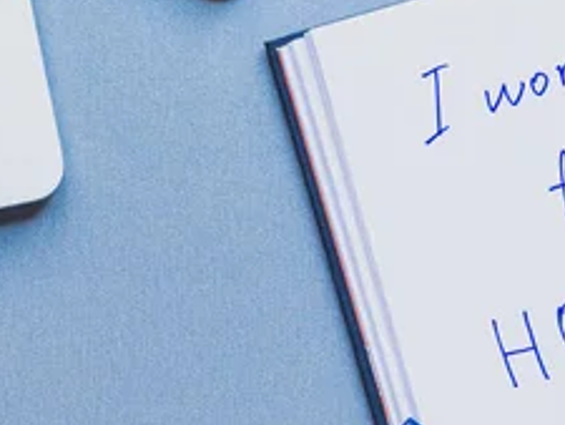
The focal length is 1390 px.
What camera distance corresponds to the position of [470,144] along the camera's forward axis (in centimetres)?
50

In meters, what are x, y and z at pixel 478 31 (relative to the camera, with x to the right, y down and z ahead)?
(0.07, -0.06, 0.50)

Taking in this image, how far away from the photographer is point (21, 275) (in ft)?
1.62

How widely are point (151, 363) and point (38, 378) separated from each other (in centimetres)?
4

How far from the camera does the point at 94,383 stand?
1.61 feet

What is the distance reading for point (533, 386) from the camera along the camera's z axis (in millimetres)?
488

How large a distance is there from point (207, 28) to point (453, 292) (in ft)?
0.42

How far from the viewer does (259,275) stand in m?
0.50

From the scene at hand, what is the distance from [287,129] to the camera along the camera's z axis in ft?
1.65

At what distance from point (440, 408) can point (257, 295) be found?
3.0 inches

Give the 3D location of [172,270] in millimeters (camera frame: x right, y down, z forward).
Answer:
(-40, 21, 496)

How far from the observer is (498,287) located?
0.49 meters

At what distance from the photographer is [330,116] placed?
495mm

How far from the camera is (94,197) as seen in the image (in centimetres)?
50

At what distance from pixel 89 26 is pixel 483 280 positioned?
6.6 inches

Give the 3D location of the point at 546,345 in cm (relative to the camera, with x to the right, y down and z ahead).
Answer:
(9, 5, 49)

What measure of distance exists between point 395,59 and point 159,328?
0.41 feet

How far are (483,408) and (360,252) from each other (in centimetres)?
7
